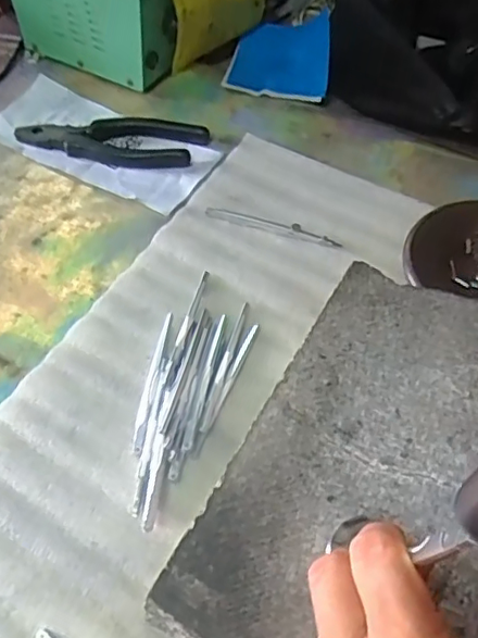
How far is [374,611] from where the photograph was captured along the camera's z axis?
0.648 feet

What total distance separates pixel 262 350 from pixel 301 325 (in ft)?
0.11

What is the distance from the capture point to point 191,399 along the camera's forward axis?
0.38 metres

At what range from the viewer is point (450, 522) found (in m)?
0.29

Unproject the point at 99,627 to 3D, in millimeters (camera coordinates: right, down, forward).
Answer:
(-74, 164, 322)

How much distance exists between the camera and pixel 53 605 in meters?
0.33

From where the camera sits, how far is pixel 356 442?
31.8cm

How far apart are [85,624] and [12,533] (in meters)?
0.07

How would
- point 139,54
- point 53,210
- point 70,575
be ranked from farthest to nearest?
point 139,54 → point 53,210 → point 70,575

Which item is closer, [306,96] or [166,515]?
[166,515]

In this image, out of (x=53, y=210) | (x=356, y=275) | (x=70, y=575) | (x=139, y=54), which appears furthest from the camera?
(x=139, y=54)

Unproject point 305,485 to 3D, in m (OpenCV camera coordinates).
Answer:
(0.033, 0.083, 0.306)

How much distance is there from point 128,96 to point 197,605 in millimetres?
460

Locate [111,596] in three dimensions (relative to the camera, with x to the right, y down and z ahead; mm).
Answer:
(-69, 151, 331)

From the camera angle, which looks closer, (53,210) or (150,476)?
(150,476)

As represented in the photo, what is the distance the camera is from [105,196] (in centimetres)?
50.0

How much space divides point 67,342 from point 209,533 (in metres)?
0.18

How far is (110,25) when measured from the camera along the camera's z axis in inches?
21.32

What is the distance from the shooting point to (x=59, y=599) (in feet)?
1.08

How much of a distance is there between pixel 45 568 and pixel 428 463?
0.707 ft

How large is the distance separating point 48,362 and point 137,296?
3.06 inches

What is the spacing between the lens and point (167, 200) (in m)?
0.49

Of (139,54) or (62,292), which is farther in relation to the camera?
(139,54)
